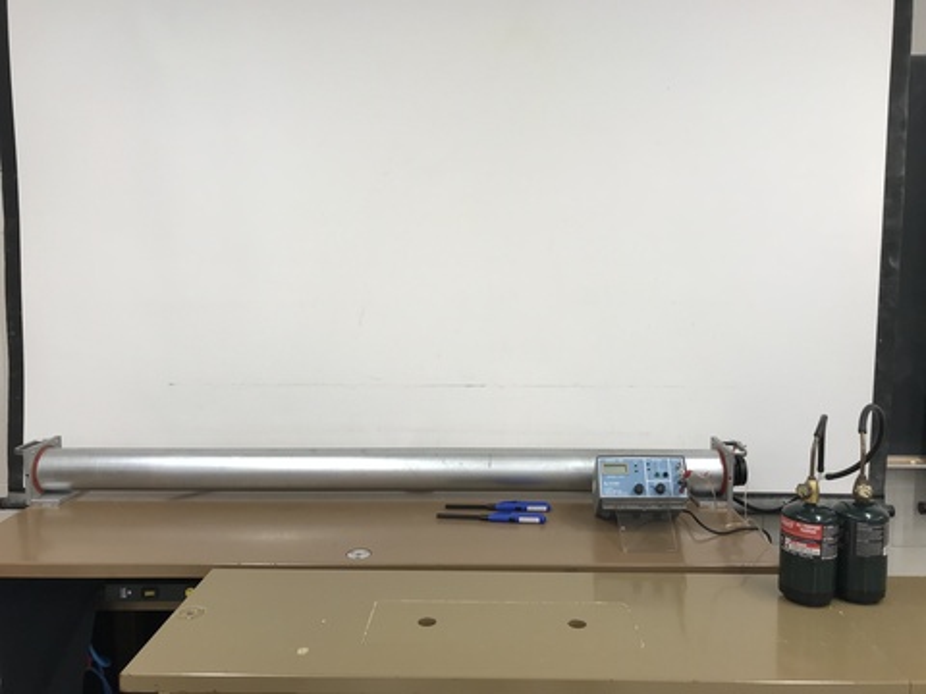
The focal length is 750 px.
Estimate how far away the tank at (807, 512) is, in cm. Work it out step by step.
Edge pixels: (821, 415), (819, 607)
Real size ≈ 36.3 cm
Apparent size = √((821 − 819)² + (607 − 415)²) = 192 px
Depth = focal length × real size / apparent size = 750 × 36.3 / 192 = 141.8 cm
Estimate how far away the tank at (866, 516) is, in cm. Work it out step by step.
Edge pixels: (866, 405), (863, 605)
Real size ≈ 38.0 cm
Apparent size = √((866 − 863)² + (605 − 405)²) = 200 px
Depth = focal length × real size / apparent size = 750 × 38.0 / 200 = 142.5 cm
